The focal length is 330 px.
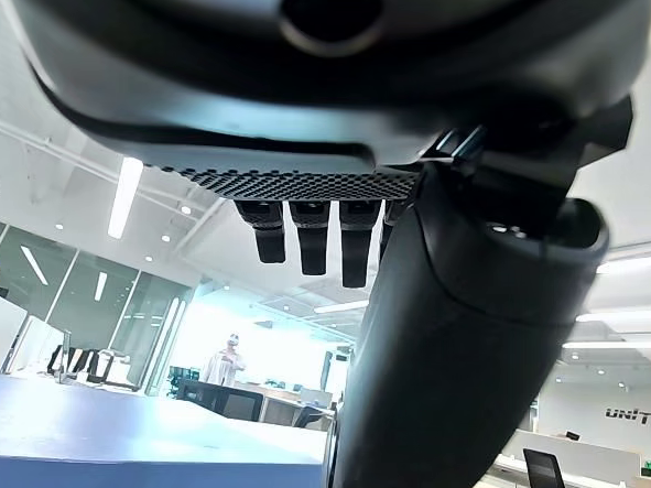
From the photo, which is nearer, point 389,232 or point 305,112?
point 305,112

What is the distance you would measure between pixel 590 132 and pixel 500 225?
1.9 centimetres

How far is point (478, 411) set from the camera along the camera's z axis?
0.06 meters

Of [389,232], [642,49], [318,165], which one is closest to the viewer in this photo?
[642,49]

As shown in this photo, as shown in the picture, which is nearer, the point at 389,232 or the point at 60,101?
the point at 60,101

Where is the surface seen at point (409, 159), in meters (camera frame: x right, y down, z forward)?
(0.016, -0.016, 0.063)

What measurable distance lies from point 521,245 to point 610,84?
1.00 inches

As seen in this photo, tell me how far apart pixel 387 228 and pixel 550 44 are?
3.77 inches

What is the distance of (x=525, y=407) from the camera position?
0.197 feet

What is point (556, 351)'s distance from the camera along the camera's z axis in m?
0.06

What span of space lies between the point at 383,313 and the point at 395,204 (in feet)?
0.18

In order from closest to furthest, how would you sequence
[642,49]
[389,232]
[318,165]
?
[642,49], [318,165], [389,232]

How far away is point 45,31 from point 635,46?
0.08 metres

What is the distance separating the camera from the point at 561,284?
0.168ft

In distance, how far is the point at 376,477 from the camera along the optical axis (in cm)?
6.8

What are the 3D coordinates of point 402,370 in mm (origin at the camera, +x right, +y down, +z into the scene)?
(15, 24, 62)

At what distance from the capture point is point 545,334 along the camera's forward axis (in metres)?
0.06

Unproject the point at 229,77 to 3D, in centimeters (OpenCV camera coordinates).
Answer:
(-1.3, -2.3, 4.9)

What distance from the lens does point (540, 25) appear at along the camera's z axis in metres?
0.04

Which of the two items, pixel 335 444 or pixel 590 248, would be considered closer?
pixel 590 248

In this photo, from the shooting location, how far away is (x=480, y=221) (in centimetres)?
5.3

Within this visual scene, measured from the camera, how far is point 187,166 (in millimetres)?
69

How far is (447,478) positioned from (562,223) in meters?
0.06
